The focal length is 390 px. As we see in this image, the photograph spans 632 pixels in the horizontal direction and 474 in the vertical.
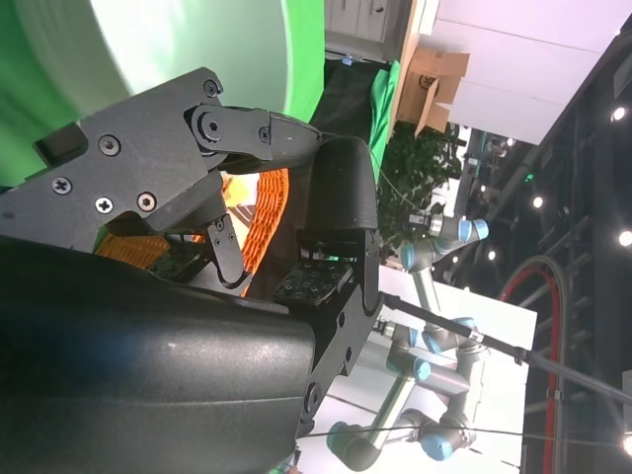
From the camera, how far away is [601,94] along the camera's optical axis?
397.7 centimetres

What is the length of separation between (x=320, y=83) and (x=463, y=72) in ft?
5.55

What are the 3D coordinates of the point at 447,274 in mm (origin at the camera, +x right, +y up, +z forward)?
(1786, -536, 5423)

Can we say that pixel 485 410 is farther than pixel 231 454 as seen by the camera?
Yes

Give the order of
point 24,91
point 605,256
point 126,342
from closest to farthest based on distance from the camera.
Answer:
point 126,342, point 24,91, point 605,256

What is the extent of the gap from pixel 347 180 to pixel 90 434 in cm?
11.9

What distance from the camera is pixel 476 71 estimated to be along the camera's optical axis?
231.1cm

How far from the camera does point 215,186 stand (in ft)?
0.38

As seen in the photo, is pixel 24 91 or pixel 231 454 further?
pixel 24 91

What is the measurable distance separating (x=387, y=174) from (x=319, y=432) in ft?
9.97

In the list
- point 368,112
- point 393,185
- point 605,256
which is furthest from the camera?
point 393,185

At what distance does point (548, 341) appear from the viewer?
161.32 inches

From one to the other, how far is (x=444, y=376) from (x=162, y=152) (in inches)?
66.31

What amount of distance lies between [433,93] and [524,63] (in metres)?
0.57

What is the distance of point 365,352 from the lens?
63.74 inches

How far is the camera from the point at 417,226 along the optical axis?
1283mm

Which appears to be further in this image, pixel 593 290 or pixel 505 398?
pixel 593 290

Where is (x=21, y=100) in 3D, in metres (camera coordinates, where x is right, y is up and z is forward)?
(-0.181, 0.082, 0.229)

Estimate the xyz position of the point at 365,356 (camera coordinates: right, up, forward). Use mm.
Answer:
(188, -510, 1619)

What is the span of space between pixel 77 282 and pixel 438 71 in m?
2.38

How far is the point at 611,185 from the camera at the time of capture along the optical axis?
3514 mm

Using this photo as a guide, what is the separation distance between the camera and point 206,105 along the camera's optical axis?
0.11 metres

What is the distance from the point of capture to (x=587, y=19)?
75.68 inches
